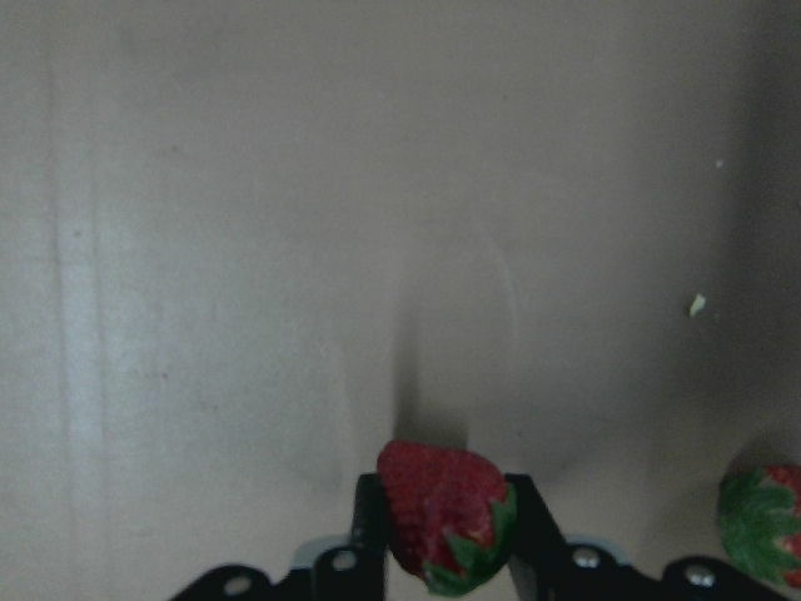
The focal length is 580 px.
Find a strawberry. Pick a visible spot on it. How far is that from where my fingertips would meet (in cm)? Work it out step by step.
Where the fingertips would meet: at (446, 511), depth ≈ 16.0 cm
Strawberry: at (452, 501), depth ≈ 12.9 cm
Ahead = object depth - fingertip depth = 12.9 - 16.0 = -3.1 cm
Right of the fingertips ≈ -0.1 cm
Down from the fingertips ≈ -1.3 cm
Straight-line distance = sqrt(ahead^2 + right^2 + down^2) = sqrt((-3.1)^2 + (-0.1)^2 + (-1.3)^2) = 3.4 cm
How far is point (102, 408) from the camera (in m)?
0.160
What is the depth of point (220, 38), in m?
0.141
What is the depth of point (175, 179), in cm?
14.8
